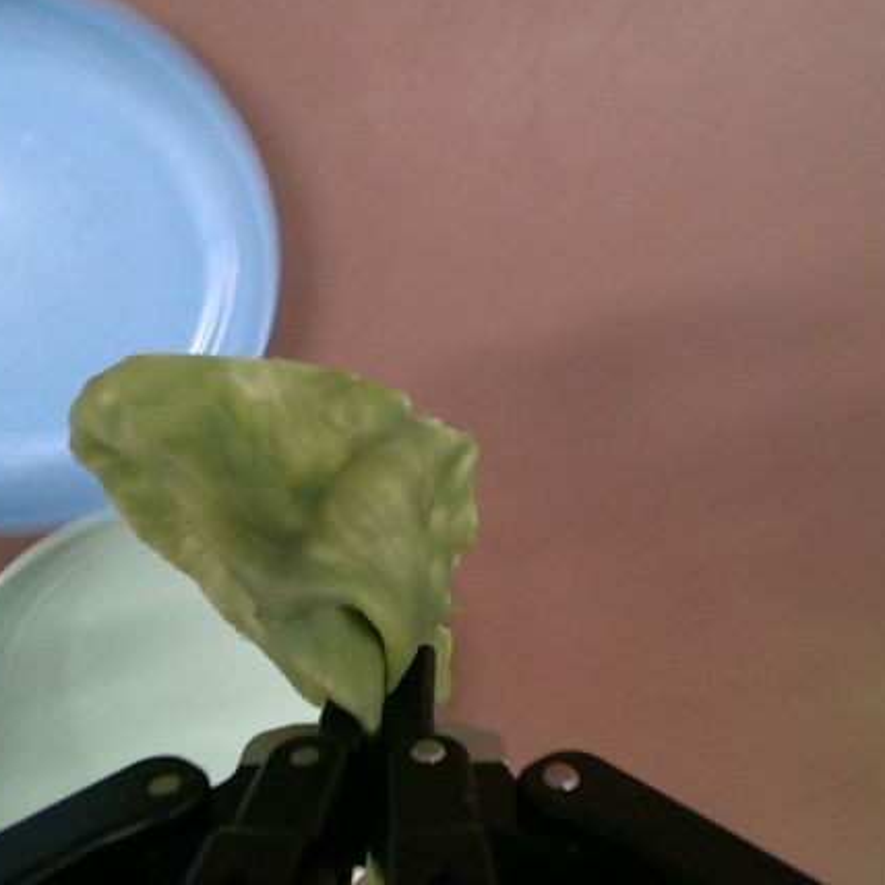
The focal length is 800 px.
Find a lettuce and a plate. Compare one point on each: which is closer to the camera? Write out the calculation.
Lettuce: at (290, 482), depth ≈ 14.6 cm
Plate: at (23, 201), depth ≈ 29.0 cm
Comparison: 14.6 < 29.0
Closer: lettuce
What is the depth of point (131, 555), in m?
0.31
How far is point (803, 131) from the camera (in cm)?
34.3
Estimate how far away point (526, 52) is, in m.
0.32
